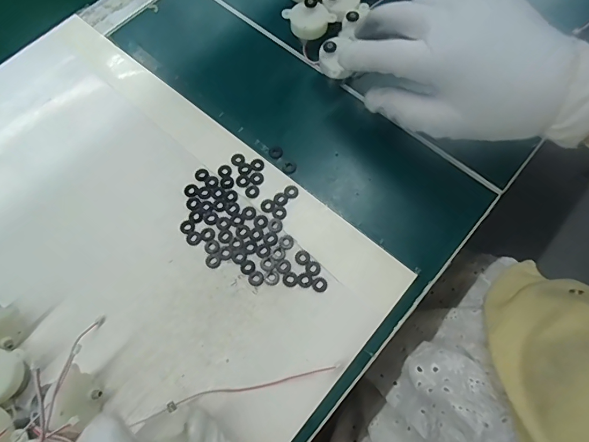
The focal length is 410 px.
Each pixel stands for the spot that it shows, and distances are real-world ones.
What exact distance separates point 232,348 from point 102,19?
32.0cm

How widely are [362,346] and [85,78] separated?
31.3 centimetres

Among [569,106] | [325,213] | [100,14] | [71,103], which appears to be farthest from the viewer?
[100,14]

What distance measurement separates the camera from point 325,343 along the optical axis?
265 mm

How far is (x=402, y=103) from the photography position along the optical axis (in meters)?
0.282

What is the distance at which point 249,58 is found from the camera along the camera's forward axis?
363 mm

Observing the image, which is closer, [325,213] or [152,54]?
[325,213]

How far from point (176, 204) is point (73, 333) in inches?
4.36

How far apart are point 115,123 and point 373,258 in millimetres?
234

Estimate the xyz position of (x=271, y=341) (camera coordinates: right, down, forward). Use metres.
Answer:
(-0.015, 0.079, 0.267)

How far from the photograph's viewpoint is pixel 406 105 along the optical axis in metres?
0.281

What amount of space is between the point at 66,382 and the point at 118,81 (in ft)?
0.791

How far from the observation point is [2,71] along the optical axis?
35.9cm

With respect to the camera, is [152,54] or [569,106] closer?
[569,106]

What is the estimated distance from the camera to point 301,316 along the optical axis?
0.897 feet

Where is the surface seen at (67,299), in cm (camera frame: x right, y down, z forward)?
(-15.9, 5.5, 28.6)

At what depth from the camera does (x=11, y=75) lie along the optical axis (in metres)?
0.353

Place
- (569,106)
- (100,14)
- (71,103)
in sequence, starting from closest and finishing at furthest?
(569,106)
(71,103)
(100,14)

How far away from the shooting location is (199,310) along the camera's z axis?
0.912ft

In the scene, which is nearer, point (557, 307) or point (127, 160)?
point (127, 160)

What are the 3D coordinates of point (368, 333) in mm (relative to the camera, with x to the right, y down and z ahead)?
(49, 74, 271)

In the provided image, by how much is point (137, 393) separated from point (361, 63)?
0.873 feet

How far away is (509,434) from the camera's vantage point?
0.253m
